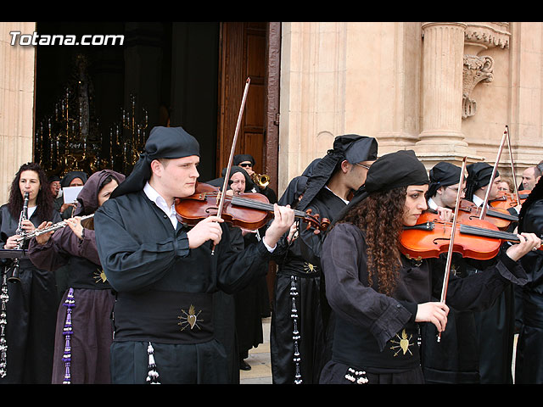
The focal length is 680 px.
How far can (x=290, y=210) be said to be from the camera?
320 centimetres

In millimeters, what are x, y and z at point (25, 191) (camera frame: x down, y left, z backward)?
(-102, 2034, -5672)

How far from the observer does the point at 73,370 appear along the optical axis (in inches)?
183

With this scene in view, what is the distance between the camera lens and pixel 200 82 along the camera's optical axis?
52.3 ft

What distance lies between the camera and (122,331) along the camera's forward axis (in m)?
3.00

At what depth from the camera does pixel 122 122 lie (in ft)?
53.3

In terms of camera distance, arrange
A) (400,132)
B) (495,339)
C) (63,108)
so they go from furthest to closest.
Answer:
1. (63,108)
2. (400,132)
3. (495,339)

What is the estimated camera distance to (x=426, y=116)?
328 inches

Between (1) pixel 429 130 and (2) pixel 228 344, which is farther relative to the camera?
(1) pixel 429 130

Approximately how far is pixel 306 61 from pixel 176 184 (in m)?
5.43

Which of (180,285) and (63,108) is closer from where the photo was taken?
(180,285)

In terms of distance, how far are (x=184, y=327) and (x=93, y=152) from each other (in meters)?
12.5

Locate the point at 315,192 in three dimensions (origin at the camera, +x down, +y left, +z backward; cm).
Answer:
(-8, -30, -468)

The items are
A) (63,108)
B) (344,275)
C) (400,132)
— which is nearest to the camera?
(344,275)

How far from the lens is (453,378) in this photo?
184 inches

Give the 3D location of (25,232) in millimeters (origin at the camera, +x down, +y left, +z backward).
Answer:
(219, 1837, -5121)

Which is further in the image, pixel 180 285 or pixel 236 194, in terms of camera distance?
pixel 236 194

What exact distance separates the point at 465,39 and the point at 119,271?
22.6ft

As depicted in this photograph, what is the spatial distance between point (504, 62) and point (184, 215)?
22.9 ft

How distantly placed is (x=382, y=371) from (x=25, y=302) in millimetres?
3766

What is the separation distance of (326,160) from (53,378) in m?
2.43

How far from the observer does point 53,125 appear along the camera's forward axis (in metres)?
15.1

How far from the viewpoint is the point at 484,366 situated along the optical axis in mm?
5375
